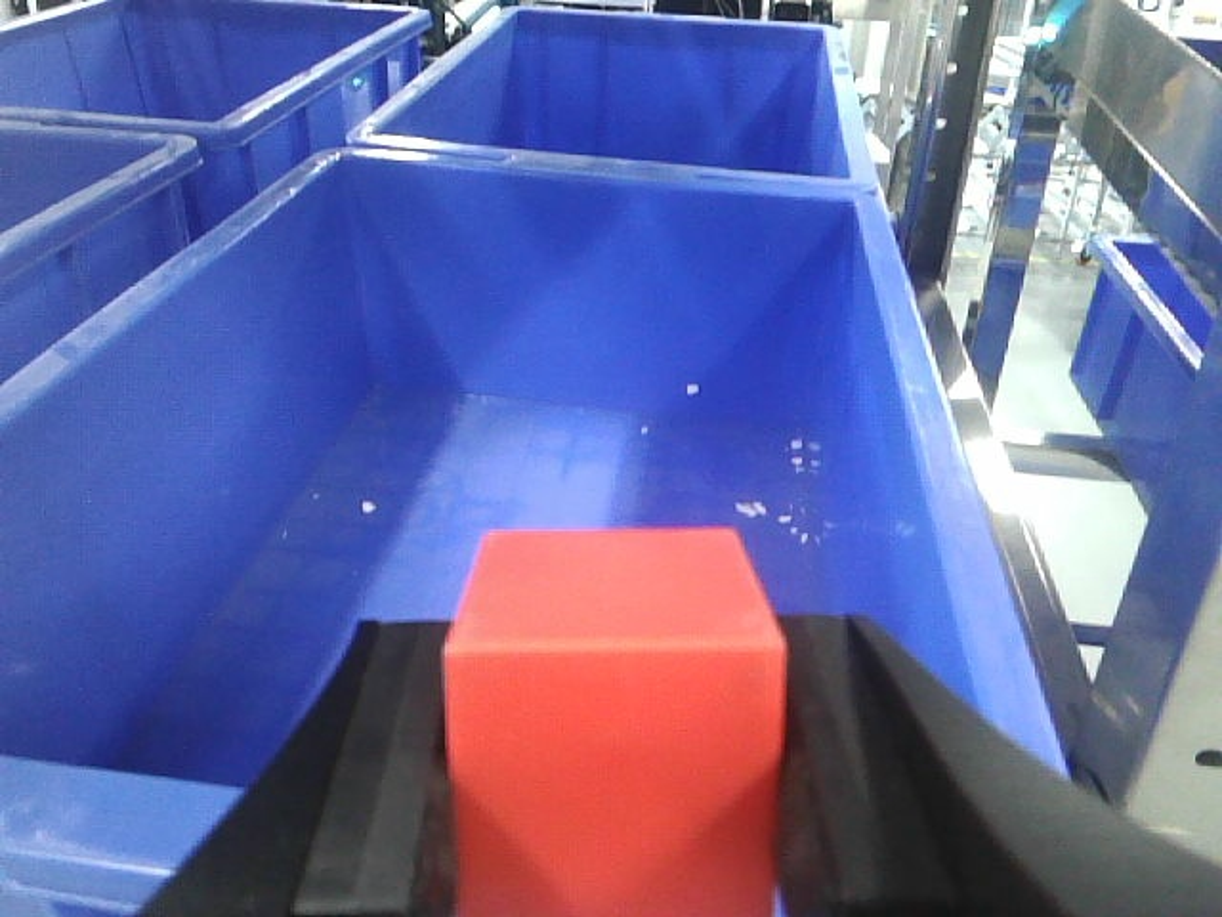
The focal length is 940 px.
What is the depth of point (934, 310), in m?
0.870
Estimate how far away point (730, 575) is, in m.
0.107
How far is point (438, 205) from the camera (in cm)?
59.5
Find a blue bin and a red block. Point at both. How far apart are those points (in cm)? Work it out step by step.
Blue bin: at (690, 90), depth ≈ 97.1 cm
Red block: at (617, 658), depth ≈ 9.2 cm
Difference in the image plane ≈ 37.6 cm
Depth difference = 97.1 − 9.2 = 87.9 cm
Total distance = √(difference in the image plane² + depth difference²) = √(37.6² + 87.9²) = 95.6 cm
